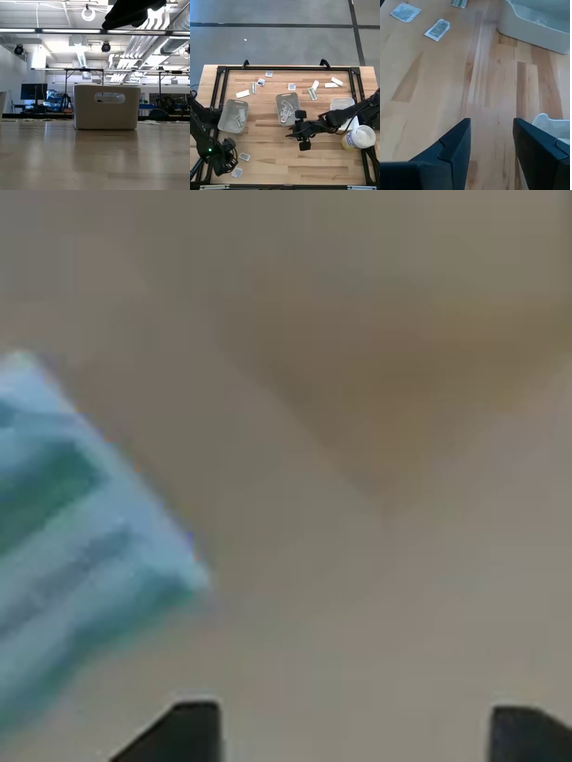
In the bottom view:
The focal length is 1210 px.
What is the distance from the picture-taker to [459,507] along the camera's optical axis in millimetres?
139

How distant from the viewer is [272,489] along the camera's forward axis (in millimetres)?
137

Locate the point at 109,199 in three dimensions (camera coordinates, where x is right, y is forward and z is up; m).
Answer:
(-0.018, 0.126, 0.028)

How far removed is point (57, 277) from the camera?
0.128 m

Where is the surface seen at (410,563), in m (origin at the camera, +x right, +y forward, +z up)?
(0.014, 0.141, -0.010)

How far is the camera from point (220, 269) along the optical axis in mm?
129

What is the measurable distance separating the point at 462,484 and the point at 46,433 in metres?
0.047

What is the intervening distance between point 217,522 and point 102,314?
0.027 meters

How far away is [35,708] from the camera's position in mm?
142

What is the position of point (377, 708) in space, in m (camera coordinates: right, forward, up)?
(0.011, 0.146, -0.028)

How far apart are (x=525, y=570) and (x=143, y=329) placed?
0.173 feet

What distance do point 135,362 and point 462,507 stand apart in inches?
1.60

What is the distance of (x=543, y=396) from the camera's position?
13.6 cm

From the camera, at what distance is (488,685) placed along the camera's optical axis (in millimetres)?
146

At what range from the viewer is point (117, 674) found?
142 millimetres

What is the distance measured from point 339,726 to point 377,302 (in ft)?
0.169

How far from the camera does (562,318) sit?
0.134 m

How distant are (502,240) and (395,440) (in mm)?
24
